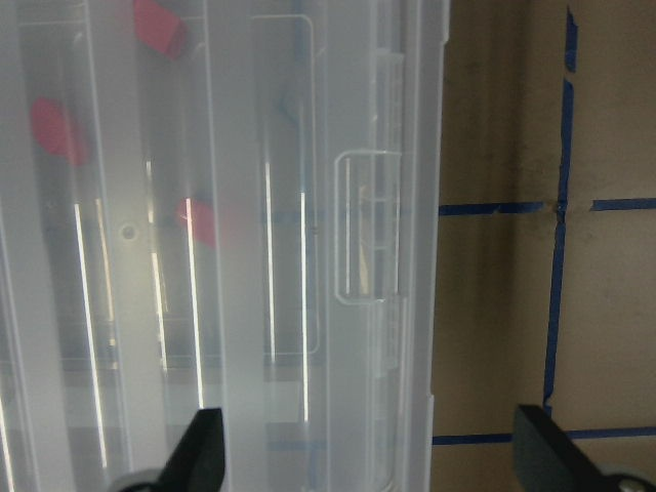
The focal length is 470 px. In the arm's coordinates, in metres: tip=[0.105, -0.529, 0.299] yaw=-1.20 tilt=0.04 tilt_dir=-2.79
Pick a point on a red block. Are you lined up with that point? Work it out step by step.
Red block: pixel (160, 28)
Where the gripper would land: (344, 266)
Error right in the image ~ -0.110 m
Error up in the image ~ 0.170 m
Image right, in the arm's axes = (cos(yaw), sin(yaw)) = (cos(-1.20), sin(-1.20)) = (0.362, -0.932)
Image up, in the arm's axes = (-sin(yaw), cos(yaw)) = (0.932, 0.362)
Move = error right * image right + error up * image up = -0.110 * (0.362, -0.932) + 0.170 * (0.932, 0.362) = (0.119, 0.164) m
Goal = tip + move = (0.105, -0.529) + (0.119, 0.164) = (0.224, -0.365) m
Length of the move = sqrt(0.119**2 + 0.164**2) = 0.203 m
Lined up (within 0.02 m)? 0.203 >= 0.02, so no
